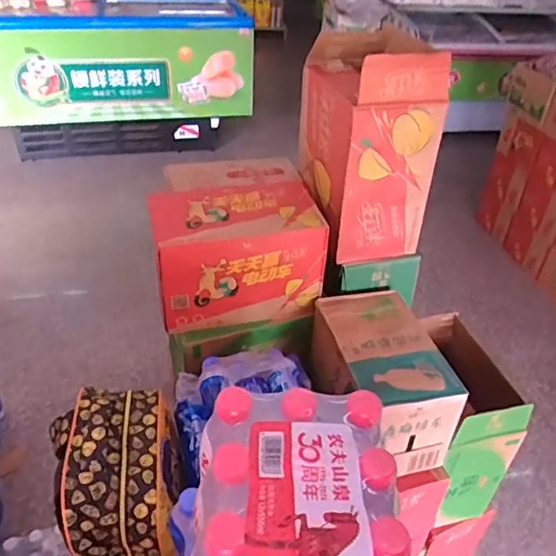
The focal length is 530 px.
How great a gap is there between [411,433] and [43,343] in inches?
64.84

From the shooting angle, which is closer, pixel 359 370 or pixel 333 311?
pixel 359 370

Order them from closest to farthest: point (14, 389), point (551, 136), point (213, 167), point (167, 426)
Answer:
point (167, 426)
point (213, 167)
point (14, 389)
point (551, 136)

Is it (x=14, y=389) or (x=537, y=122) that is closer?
(x=14, y=389)

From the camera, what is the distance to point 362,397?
0.497 meters

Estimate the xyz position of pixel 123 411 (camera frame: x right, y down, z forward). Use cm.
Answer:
(-26.1, 22.6, 89.1)

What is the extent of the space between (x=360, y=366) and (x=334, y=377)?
0.116 meters

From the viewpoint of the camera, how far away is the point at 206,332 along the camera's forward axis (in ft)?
3.741

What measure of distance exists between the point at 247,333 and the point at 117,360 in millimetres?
1064

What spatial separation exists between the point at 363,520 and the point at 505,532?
1.565 metres

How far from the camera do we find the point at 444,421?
0.989 meters

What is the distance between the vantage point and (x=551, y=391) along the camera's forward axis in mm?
2114

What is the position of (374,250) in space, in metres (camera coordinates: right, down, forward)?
(0.211, -0.061, 1.157)

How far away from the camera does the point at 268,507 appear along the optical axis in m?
0.403

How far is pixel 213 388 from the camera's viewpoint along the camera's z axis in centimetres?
94.7

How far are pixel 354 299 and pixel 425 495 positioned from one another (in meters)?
0.448

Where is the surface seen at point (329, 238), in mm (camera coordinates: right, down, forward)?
(105, -81, 1081)

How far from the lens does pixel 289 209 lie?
1.082 metres

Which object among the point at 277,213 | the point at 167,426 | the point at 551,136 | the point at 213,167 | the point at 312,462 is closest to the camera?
the point at 312,462

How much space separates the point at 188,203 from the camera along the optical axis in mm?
1079

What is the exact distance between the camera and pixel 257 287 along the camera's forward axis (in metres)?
1.084

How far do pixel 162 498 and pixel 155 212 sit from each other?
0.528 meters

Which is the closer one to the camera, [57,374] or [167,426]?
[167,426]
